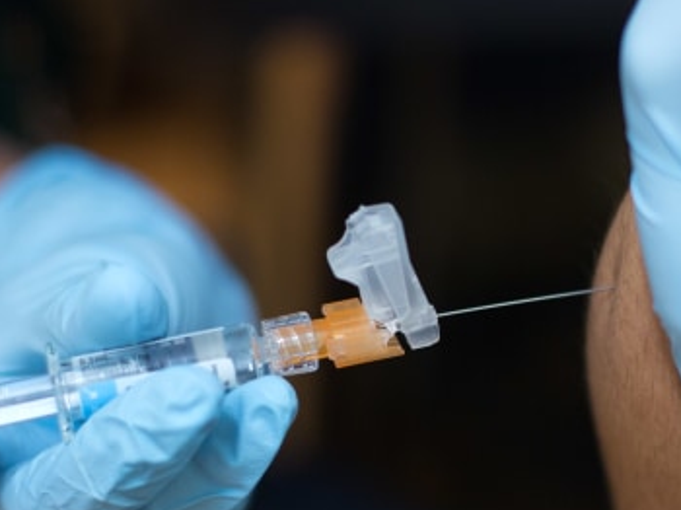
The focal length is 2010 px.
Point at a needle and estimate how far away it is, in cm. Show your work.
Pixel: (526, 300)
Opposite edges: (438, 314), (611, 287)
Size in the image = √((611 − 438)² + (314 − 287)²) = 175 px
True size ≈ 2.9 cm
Depth = focal length × true size ÷ size in the image = 2010 × 2.9 ÷ 175 = 33.3 cm
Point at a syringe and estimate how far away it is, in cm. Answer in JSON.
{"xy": [236, 343], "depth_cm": 33.3}
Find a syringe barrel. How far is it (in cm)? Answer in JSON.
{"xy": [133, 366], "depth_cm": 33.4}
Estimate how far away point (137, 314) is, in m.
0.341
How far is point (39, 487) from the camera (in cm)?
32.7
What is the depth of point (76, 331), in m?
0.341
